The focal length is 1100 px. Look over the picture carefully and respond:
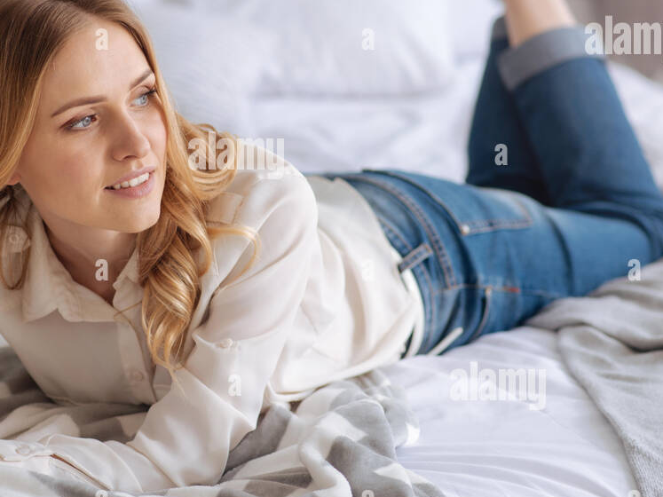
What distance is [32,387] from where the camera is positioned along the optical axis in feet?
4.16

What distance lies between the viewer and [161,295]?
1.04 m

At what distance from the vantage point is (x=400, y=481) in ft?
3.21

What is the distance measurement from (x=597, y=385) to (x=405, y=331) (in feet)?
0.72

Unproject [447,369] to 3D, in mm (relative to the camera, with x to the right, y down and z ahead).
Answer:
(135, 142, 1315)

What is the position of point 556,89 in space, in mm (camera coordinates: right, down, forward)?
(327, -233, 1630)

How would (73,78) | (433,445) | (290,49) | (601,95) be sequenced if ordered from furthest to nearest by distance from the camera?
(290,49) > (601,95) > (433,445) > (73,78)

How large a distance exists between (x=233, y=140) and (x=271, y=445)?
0.31m

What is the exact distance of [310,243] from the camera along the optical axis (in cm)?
110

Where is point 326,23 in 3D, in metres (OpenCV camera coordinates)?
(-0.01, -0.48, 2.32)

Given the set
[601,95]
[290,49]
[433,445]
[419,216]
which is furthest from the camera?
[290,49]

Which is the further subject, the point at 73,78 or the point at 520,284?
the point at 520,284

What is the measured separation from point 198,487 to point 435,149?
118 cm

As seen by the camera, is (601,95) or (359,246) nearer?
(359,246)

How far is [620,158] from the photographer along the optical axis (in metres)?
1.64

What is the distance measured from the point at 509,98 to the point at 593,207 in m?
0.23

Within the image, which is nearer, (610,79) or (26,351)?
(26,351)

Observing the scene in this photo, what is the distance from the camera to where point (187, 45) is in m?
1.94

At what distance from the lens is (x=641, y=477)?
106 cm

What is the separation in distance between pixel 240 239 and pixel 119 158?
0.15m

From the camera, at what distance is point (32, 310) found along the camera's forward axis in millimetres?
1103

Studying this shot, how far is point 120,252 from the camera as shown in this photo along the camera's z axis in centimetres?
110

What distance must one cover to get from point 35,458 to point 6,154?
0.92 feet
